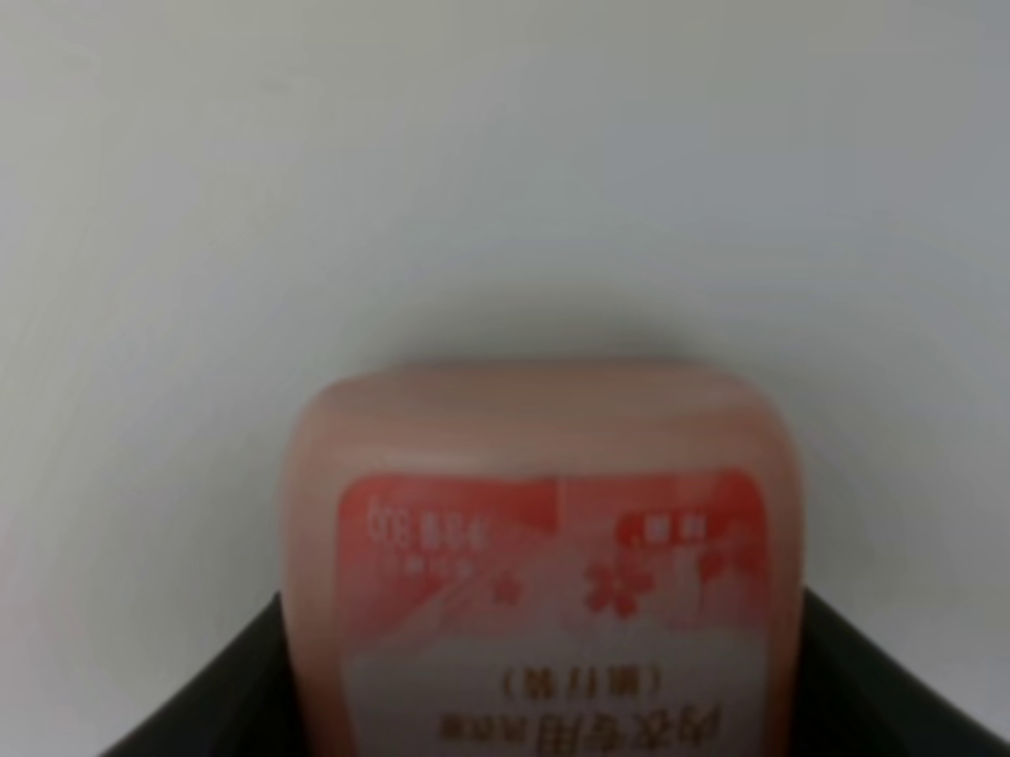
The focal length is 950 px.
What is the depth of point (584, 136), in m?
0.112
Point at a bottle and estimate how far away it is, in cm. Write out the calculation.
Location: (542, 555)
Edges: (286, 559), (800, 559)
Size in pixels = 800 - 286 = 514 px
Physical size ~ 5.2 cm
Distance = focal length * physical size / size in pixels = 950 * 5.2 / 514 = 9.6 cm
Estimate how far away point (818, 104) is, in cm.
11.4
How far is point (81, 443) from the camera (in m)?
0.114
